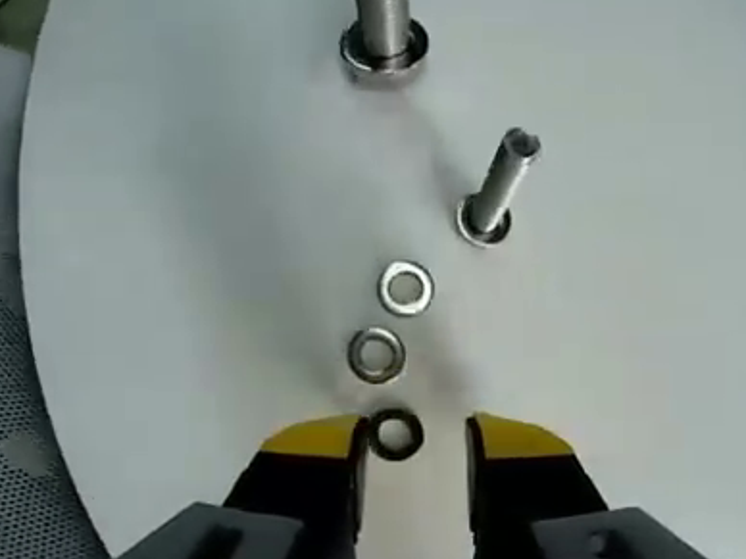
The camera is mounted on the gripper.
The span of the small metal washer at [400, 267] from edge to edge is 1.9 cm.
